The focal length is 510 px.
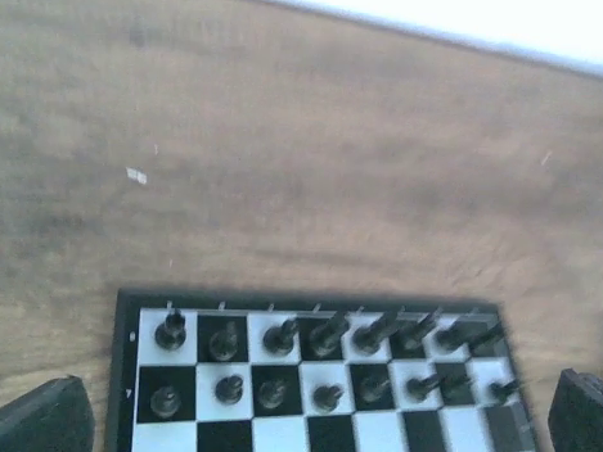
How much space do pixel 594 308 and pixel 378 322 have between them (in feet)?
0.842

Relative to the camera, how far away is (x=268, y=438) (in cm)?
28.6

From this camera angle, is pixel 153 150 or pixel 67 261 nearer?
pixel 67 261

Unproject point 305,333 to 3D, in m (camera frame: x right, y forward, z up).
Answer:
(0.003, 0.327, -0.069)

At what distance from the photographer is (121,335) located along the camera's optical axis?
291 mm

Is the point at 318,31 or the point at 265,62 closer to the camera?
the point at 265,62

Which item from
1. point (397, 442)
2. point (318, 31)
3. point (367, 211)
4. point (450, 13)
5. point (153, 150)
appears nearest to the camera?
point (397, 442)

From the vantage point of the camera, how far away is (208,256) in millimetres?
353

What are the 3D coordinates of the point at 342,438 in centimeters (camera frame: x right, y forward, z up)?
(2.5, 29.9, -12.7)

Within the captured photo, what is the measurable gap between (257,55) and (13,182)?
0.805 feet

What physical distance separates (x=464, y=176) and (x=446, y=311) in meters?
0.161

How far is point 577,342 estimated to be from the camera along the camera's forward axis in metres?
0.421

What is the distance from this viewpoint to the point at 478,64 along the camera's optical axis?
0.598 meters

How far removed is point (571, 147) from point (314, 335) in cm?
42.7

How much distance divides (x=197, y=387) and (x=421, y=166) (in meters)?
0.291

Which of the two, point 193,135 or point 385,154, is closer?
point 193,135

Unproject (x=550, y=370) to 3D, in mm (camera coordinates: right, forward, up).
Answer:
(200, 396, -116)

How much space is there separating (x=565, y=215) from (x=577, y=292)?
0.296 feet

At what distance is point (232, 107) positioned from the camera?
1.420ft

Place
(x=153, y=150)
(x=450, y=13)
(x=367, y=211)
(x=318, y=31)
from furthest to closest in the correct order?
(x=450, y=13) → (x=318, y=31) → (x=367, y=211) → (x=153, y=150)

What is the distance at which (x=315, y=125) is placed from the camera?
454 mm

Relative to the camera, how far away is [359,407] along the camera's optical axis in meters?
0.312

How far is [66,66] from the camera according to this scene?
0.399 meters
